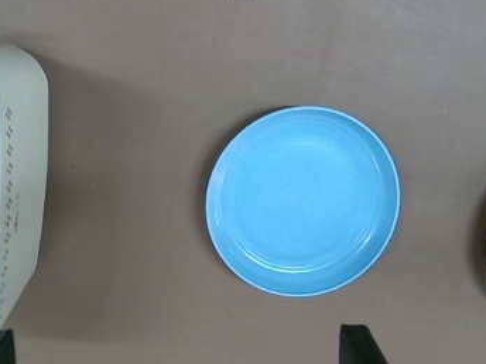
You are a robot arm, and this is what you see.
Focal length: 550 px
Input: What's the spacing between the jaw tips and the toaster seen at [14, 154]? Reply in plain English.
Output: 27.7 centimetres from the fingertips.
